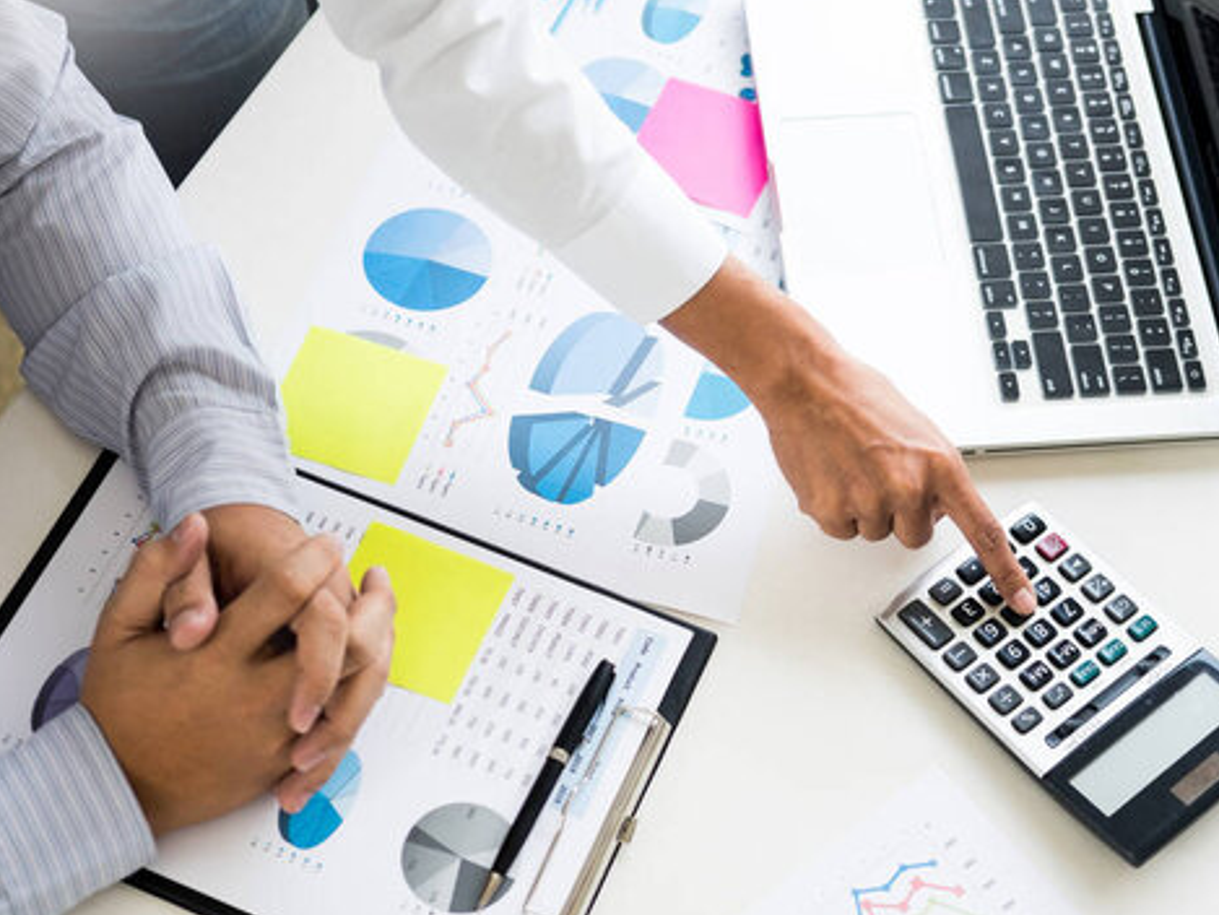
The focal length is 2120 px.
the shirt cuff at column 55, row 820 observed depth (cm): 98
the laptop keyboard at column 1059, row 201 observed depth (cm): 116
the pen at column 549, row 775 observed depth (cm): 102
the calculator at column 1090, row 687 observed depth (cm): 104
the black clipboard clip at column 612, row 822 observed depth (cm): 102
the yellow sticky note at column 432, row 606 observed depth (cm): 107
